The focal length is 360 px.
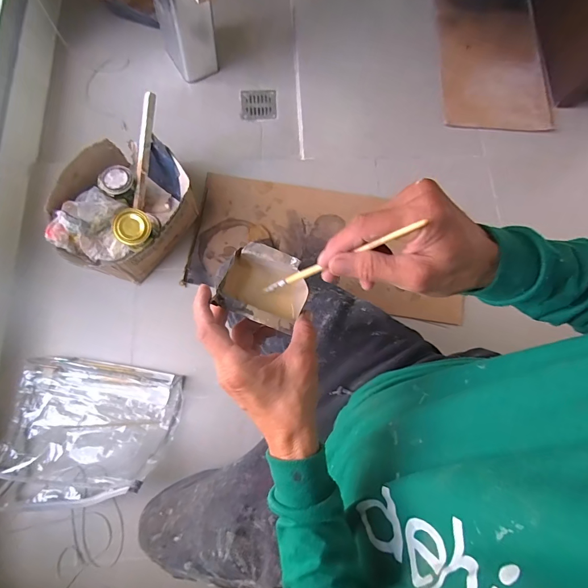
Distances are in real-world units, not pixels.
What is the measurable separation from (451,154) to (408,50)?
35.3 cm

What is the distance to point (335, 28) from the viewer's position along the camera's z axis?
3.654 feet

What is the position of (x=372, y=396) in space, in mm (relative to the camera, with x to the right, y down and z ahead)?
(91, 121, 419)

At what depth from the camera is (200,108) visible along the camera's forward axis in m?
1.03

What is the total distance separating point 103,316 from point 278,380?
0.73 m

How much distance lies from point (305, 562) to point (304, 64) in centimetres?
117.3

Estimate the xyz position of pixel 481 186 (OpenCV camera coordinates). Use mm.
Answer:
(516, -293, 1028)

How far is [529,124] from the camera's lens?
105.0 cm

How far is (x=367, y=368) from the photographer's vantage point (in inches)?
20.30

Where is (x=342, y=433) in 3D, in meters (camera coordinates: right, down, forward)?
(0.058, 0.170, 0.432)

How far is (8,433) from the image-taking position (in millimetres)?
693

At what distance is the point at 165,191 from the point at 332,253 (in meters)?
0.76

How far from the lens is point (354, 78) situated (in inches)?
42.23

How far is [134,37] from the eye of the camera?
1.08 metres

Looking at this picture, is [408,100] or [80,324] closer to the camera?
[80,324]

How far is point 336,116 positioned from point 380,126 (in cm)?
12.7

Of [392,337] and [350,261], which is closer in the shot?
[350,261]

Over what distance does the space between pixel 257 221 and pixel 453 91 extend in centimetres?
70.6

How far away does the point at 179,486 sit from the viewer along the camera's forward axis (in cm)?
62.8

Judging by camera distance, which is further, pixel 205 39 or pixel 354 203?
pixel 205 39

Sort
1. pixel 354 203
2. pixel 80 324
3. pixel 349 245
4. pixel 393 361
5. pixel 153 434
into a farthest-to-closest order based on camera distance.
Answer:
pixel 354 203
pixel 80 324
pixel 153 434
pixel 393 361
pixel 349 245

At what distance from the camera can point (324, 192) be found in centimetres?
95.0

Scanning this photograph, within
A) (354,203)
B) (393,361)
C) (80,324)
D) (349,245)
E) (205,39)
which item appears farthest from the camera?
(205,39)
